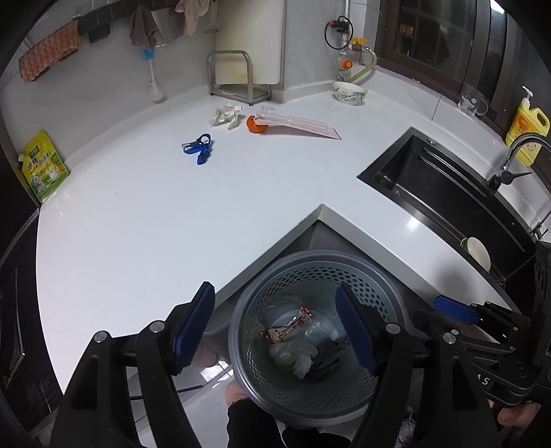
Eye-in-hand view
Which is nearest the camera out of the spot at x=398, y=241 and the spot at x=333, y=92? Between the spot at x=333, y=92 and the spot at x=398, y=241, the nearer to the camera turns out to be the spot at x=398, y=241.
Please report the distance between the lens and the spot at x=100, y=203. From where the picture was taken, the spot at x=100, y=203 is about 292 mm away.
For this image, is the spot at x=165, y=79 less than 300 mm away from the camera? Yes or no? no
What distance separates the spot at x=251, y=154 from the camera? The range from the camera to the spot at x=251, y=154 is 364 mm.
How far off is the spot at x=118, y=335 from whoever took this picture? The spot at x=118, y=335 lies at roughly 171 mm from the camera.
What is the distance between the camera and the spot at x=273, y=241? From the lens, the spot at x=273, y=241 is about 255 mm away.
